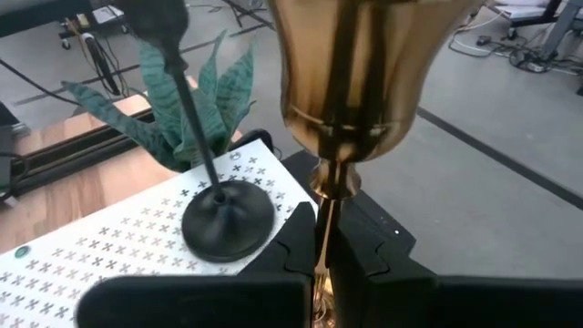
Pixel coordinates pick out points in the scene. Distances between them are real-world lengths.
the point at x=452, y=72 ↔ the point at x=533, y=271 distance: 5.0 feet.
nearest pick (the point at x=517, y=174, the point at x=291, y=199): The point at x=291, y=199.
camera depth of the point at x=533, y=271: 3.8 feet.
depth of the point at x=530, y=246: 4.0 feet.
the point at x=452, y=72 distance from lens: 7.2 feet.
